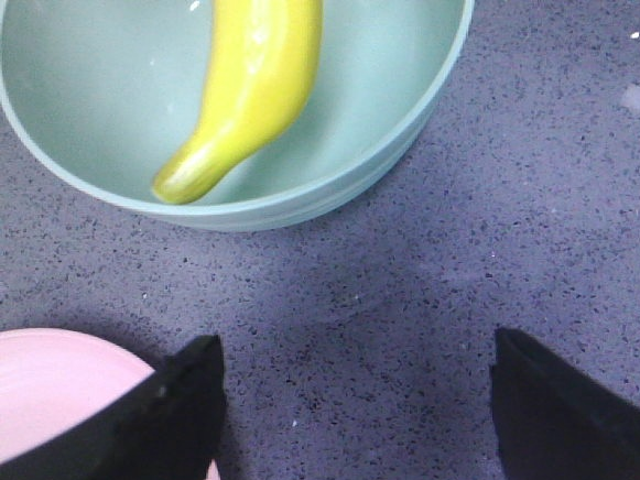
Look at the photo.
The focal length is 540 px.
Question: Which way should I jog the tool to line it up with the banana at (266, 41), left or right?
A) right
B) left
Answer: B

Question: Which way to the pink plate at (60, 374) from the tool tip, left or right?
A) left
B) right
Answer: A

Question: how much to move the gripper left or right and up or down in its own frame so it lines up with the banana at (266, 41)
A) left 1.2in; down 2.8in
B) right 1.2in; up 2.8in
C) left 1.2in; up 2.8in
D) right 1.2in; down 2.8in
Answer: C

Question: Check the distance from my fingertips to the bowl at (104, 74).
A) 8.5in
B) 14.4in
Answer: A

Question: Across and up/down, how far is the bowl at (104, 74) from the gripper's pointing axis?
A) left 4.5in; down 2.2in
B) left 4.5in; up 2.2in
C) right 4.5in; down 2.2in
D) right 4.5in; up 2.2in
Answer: B

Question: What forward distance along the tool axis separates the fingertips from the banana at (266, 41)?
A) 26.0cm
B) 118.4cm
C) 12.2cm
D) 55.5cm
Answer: C

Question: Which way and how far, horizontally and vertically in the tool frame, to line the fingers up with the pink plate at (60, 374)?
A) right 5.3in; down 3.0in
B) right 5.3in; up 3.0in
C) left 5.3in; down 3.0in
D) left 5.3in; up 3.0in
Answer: C

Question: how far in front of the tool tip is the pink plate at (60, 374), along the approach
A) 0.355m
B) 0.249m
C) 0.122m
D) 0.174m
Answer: C

